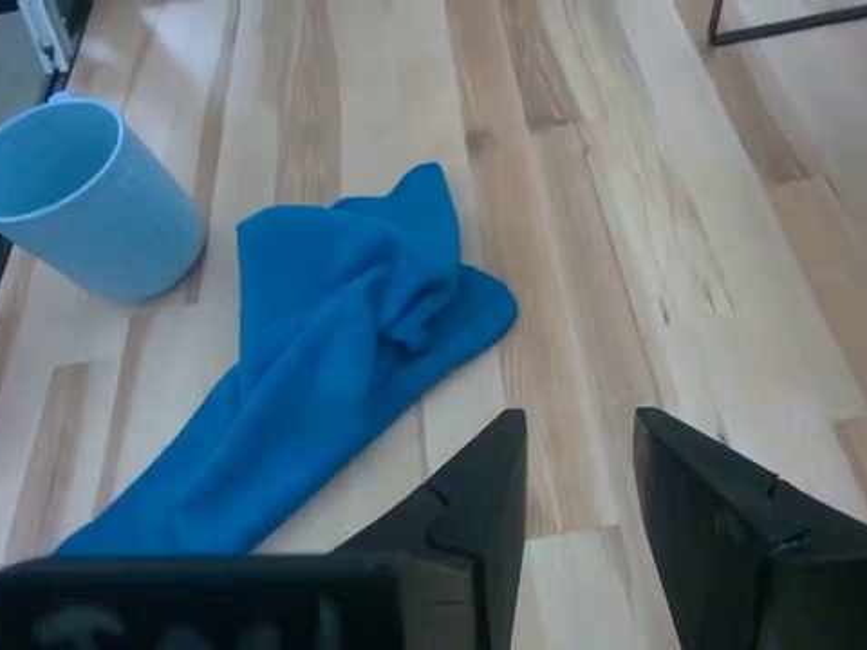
What's the distance from my viewpoint to the light blue mug at <71, 206>? I need it in centimetres. A rough figure will do. Say it as you would aloud.
Answer: Twenty-nine centimetres.
I'm trying to aim at the light blue mug at <71, 206> — tell me the sideways and up/down shift. I need it in centimetres. A rough figure will do. Say it as you would aloud.
Answer: Left: twenty-four centimetres, up: one centimetre.
